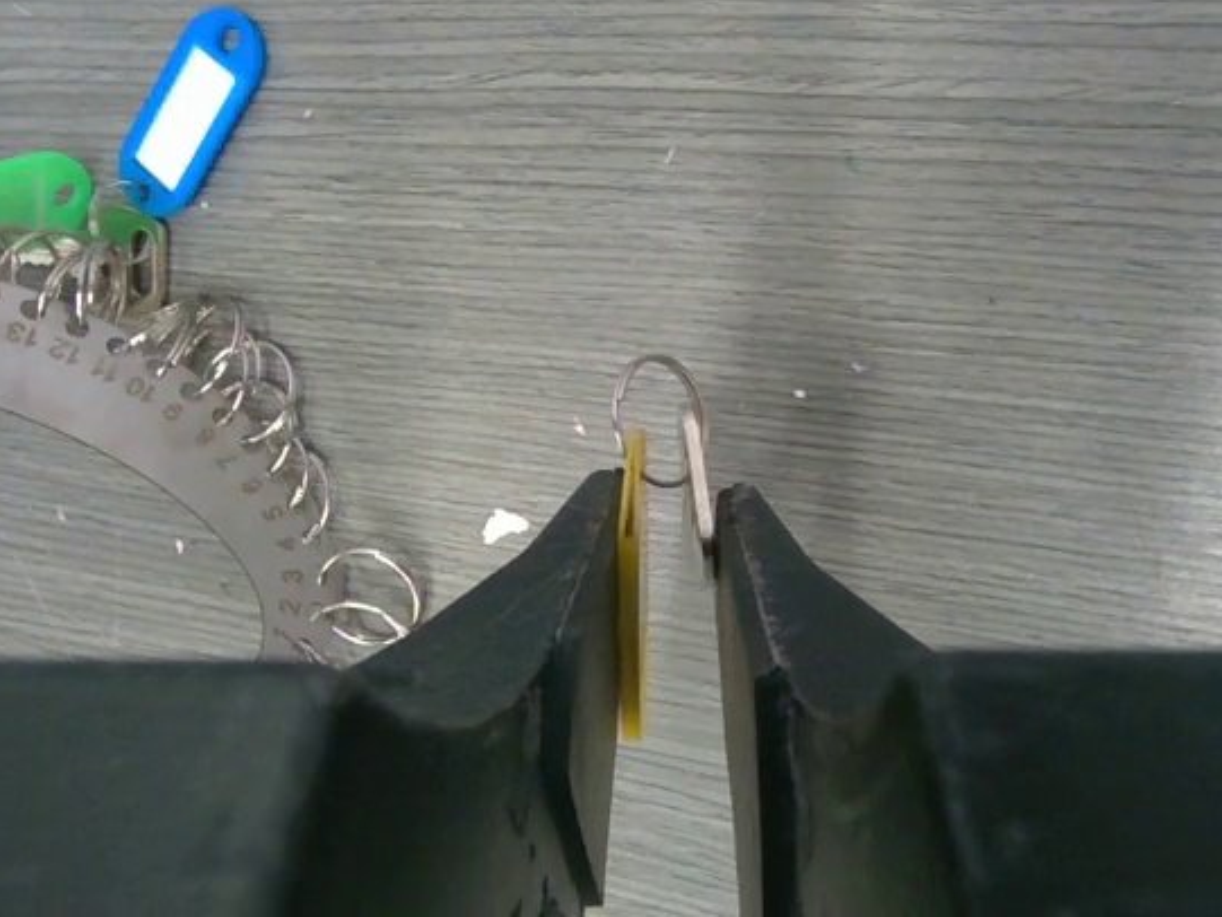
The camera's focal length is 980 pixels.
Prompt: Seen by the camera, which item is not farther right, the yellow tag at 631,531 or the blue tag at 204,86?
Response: the blue tag

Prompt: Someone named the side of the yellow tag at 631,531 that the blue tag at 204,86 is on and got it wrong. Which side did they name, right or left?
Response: right

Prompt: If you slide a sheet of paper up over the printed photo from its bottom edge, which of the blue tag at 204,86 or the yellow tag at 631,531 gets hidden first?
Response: the yellow tag

